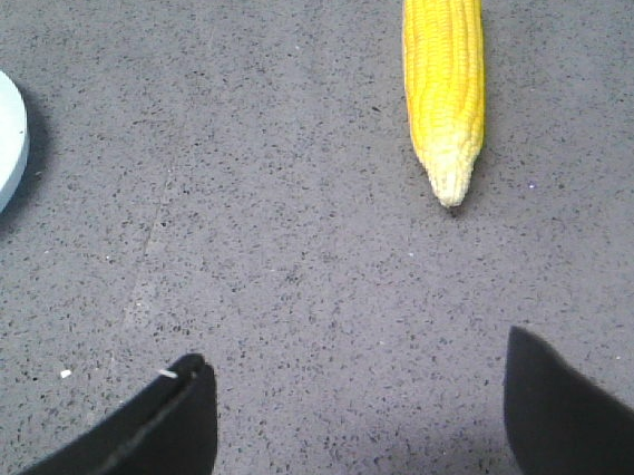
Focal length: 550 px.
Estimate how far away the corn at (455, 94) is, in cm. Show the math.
True size: about 4.4 cm
Opposite edges: (407, 96), (484, 93)
Size in the image = sqrt((484 - 407)^2 + (96 - 93)^2) = 77 px
Distance from the camera = focal length * true size / size in the image = 550 * 4.4 / 77 = 31.4 cm
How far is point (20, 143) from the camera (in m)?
0.328
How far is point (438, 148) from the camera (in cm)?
30.2
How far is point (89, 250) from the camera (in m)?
0.308
